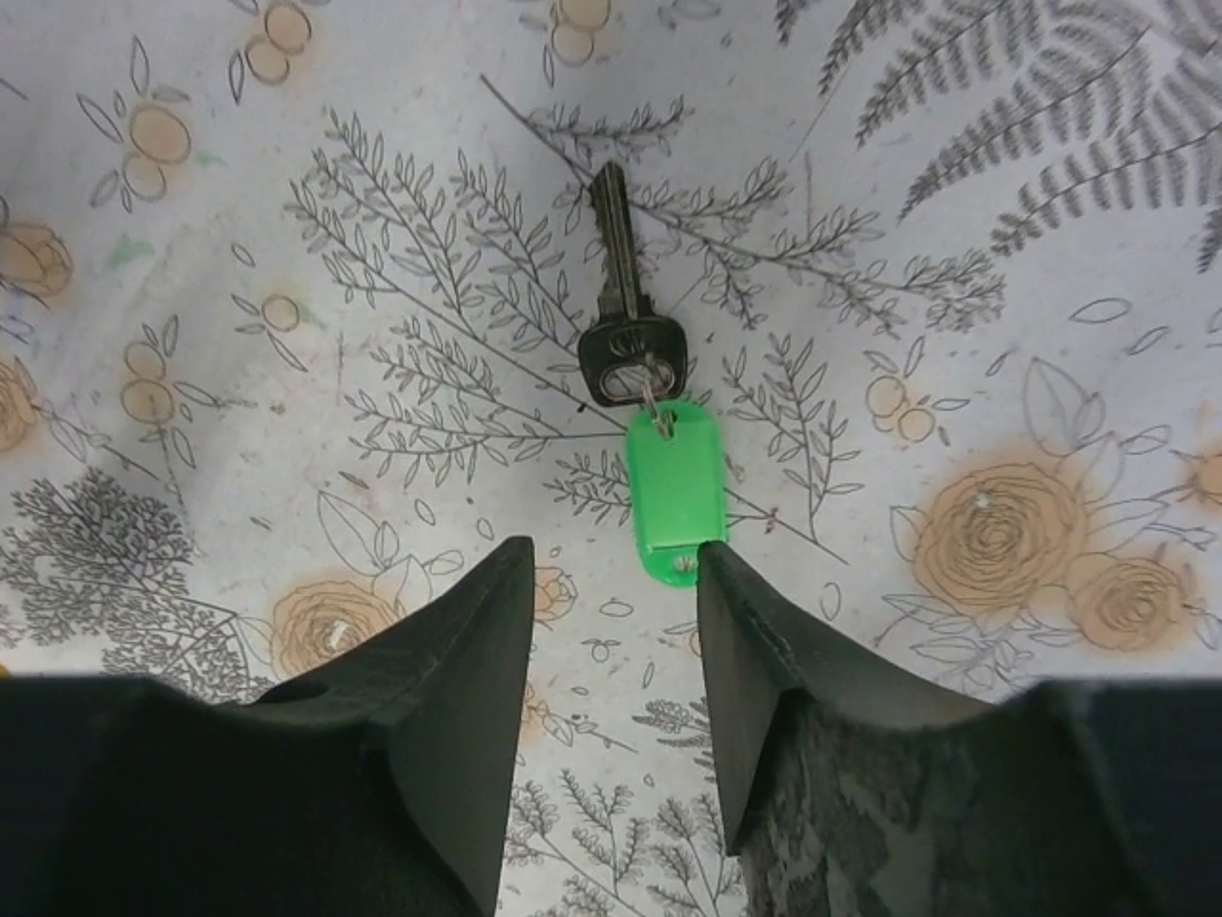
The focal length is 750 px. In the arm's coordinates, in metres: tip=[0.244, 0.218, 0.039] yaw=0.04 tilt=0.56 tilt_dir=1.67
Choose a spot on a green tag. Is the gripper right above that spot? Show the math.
Green tag: pixel (673, 472)
Where the gripper would land: (621, 499)
Offset right in the picture ≈ 0.011 m
Offset up in the picture ≈ 0.011 m
Picture right, in the arm's axes = (cos(yaw), sin(yaw)) = (cos(0.04), sin(0.04)) = (0.999, 0.040)
Picture up, in the arm's axes = (-sin(yaw), cos(yaw)) = (-0.040, 0.999)
Move = offset right · picture right + offset up · picture up = 0.011 · (0.999, 0.040) + 0.011 · (-0.040, 0.999) = (0.011, 0.011) m
Goal = tip + move = (0.244, 0.218) + (0.011, 0.011) = (0.255, 0.229) m
Distance to move = √(0.011² + 0.011²) = 0.016 m
Lined up (within 0.02 m)? 0.016 < 0.02, so yes
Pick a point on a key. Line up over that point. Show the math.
Key: pixel (631, 342)
Where the gripper would land: (621, 499)
Offset right in the picture ≈ 0.003 m
Offset up in the picture ≈ 0.040 m
Picture right, in the arm's axes = (cos(yaw), sin(yaw)) = (cos(0.04), sin(0.04)) = (0.999, 0.040)
Picture up, in the arm's axes = (-sin(yaw), cos(yaw)) = (-0.040, 0.999)
Move = offset right · picture right + offset up · picture up = 0.003 · (0.999, 0.040) + 0.040 · (-0.040, 0.999) = (0.001, 0.040) m
Goal = tip + move = (0.244, 0.218) + (0.001, 0.040) = (0.245, 0.258) m
Distance to move = √(0.001² + 0.040²) = 0.040 m
Lined up already (within 0.02 m)? 0.040 ≥ 0.02, so no
